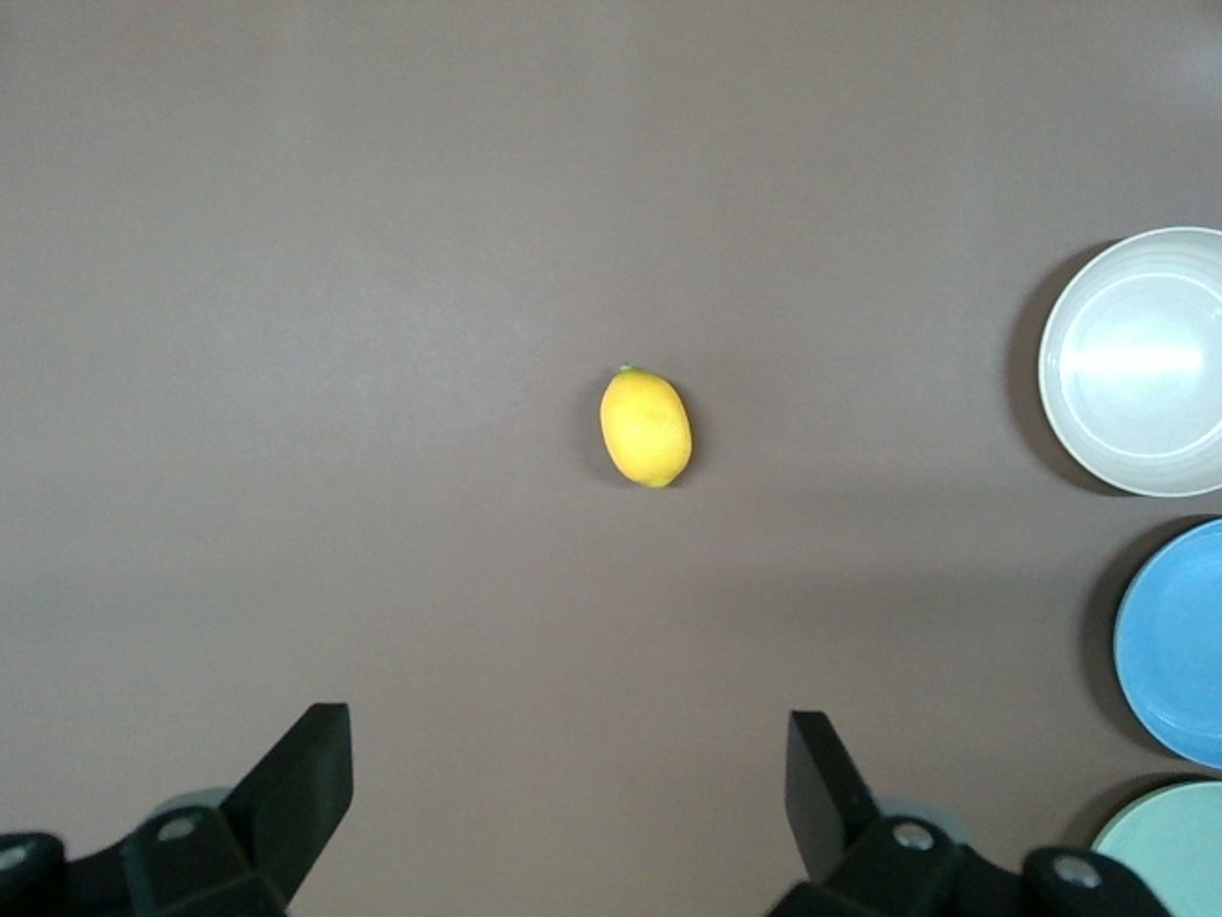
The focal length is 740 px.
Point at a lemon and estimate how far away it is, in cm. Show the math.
Pixel: (646, 430)
Edge pixels: (645, 371), (645, 486)
Span in pixels = 486 - 371 = 115 px
True span ~ 8.3 cm
Depth = focal length * true span / span in pixels = 740 * 8.3 / 115 = 53.4 cm
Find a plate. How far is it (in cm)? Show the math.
Pixel: (1131, 348)
Edge pixels: (1130, 237), (1130, 491)
Span in pixels = 491 - 237 = 254 px
True span ~ 18.7 cm
Depth = focal length * true span / span in pixels = 740 * 18.7 / 254 = 54.5 cm
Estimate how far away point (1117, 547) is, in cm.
57.4
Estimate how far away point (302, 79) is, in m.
0.570
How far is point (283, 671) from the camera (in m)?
0.606
